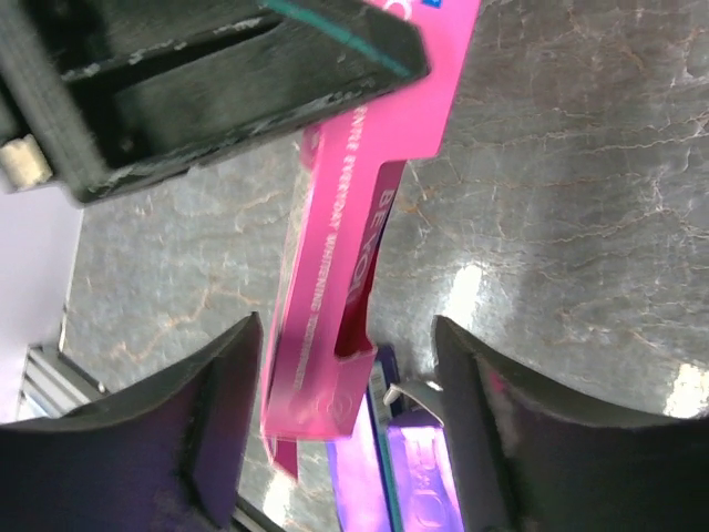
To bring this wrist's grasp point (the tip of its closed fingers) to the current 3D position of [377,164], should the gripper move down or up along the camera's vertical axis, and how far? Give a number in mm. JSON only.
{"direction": "up", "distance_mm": 48}

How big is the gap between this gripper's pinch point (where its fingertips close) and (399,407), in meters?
0.169

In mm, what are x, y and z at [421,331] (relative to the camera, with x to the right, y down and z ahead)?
(51, 48, 318)

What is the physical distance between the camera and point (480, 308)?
29.6cm

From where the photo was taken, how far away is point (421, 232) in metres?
0.321

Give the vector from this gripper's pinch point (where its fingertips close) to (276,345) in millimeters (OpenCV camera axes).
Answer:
(-20, 2, -22)

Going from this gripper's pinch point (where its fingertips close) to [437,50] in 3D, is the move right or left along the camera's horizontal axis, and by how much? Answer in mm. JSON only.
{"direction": "right", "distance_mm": 23}

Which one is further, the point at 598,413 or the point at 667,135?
the point at 667,135

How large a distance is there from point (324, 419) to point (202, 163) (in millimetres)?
85

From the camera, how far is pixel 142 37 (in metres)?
0.096

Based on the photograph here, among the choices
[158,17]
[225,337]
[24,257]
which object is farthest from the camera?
[24,257]

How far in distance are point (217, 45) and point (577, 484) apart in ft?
0.351

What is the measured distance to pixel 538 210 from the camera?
278 millimetres

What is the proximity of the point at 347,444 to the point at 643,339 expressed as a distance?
0.630ft

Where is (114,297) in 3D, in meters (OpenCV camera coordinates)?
(-0.296, 0.038, 0.536)

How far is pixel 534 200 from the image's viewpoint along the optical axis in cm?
28.0

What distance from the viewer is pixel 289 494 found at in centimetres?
37.6

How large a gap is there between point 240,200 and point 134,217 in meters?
0.182

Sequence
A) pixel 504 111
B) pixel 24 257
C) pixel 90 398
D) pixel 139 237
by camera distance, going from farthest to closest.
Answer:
pixel 24 257
pixel 90 398
pixel 139 237
pixel 504 111

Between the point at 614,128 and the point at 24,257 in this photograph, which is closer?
the point at 614,128

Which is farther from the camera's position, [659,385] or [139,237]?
[139,237]

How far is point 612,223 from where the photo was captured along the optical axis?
0.256 meters

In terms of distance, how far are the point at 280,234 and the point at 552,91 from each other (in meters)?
0.241

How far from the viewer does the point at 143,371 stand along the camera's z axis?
49.7 centimetres

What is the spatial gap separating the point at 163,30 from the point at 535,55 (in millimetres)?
263

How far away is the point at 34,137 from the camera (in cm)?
9.1

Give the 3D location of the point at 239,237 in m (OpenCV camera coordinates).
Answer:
(-0.110, -0.028, 0.422)
